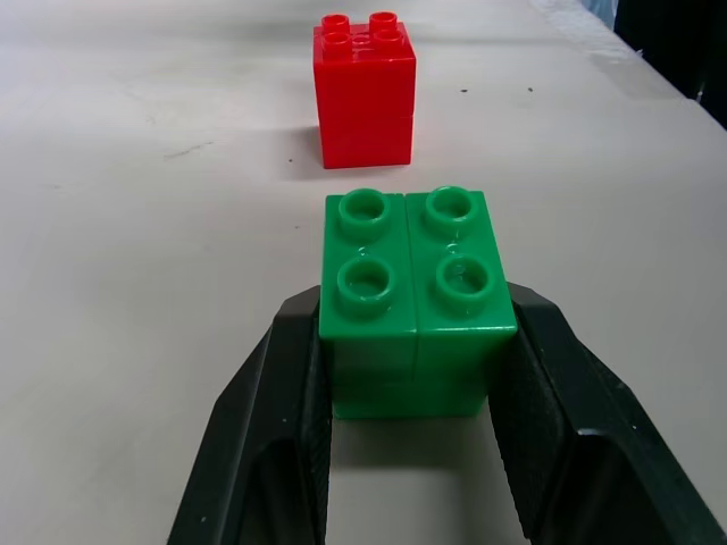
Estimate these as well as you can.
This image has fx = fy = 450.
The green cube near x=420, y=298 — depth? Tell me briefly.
Roughly 7.5 cm from the viewpoint.

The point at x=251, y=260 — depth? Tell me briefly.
Its depth is about 12.7 cm.

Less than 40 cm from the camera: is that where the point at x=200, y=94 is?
Yes

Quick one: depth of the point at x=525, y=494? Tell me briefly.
It's about 7.5 cm away.

